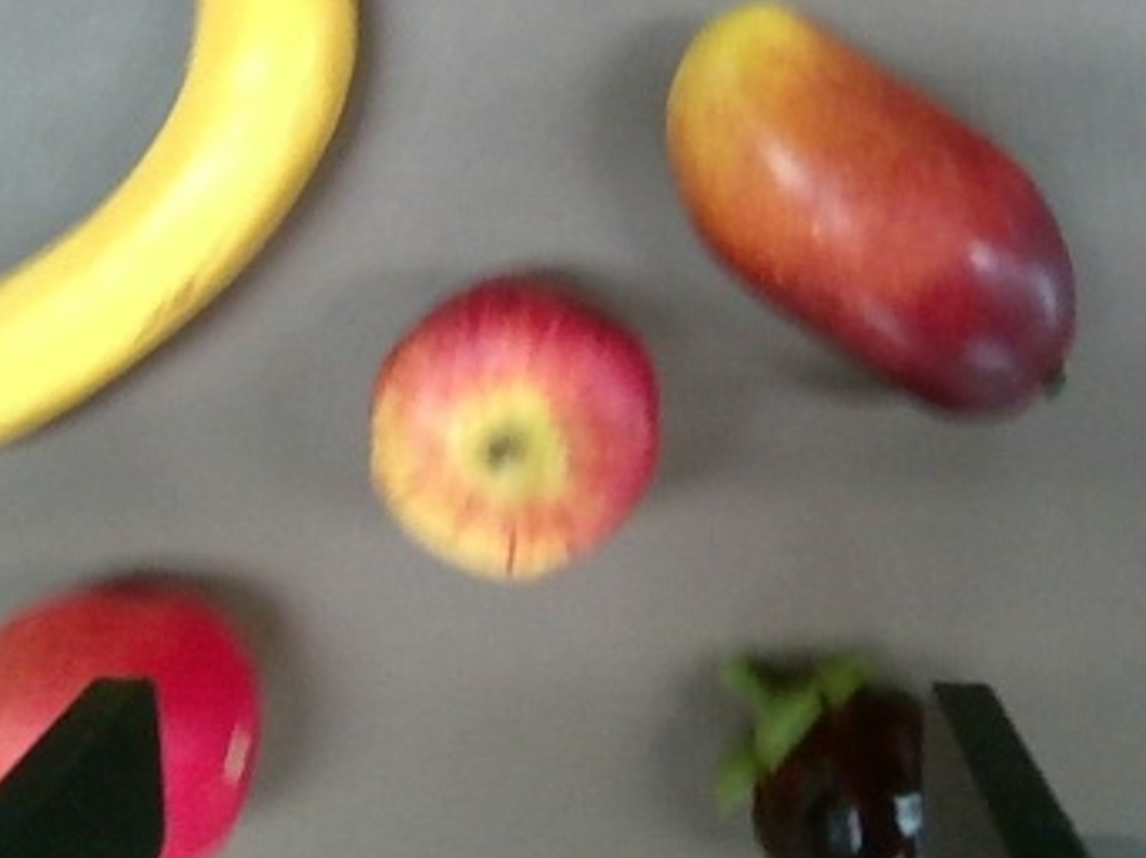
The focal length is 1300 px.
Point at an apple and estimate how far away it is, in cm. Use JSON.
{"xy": [514, 430], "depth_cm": 29.8}
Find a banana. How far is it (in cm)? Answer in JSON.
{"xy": [21, 350], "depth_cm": 32.5}
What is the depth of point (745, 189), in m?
0.31
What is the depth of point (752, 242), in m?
0.31
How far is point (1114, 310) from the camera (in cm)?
36.0
